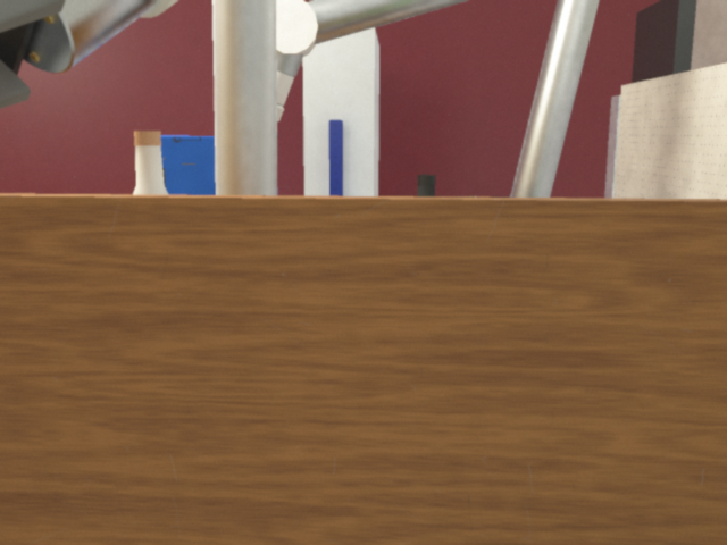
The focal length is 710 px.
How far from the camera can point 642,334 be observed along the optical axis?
19.81 inches

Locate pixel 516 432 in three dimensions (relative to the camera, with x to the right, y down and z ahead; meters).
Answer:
(0.112, 0.117, 0.522)

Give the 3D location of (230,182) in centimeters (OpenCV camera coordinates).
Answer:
(-14.3, -9.6, 75.5)

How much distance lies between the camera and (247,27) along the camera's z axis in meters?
0.733

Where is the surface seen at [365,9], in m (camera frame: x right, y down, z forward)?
(0.003, -0.441, 1.189)

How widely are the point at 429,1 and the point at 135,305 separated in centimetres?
88.3

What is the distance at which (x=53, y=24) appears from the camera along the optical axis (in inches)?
12.37

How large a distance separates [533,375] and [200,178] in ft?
2.408

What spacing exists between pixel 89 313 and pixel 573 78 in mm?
990

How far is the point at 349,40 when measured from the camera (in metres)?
2.485

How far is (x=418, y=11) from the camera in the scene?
1.216 metres

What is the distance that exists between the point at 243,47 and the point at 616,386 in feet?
1.619

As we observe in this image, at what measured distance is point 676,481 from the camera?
52.3 cm

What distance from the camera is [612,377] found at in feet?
1.674

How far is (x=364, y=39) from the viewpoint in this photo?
2482mm

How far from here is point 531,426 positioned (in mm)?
521
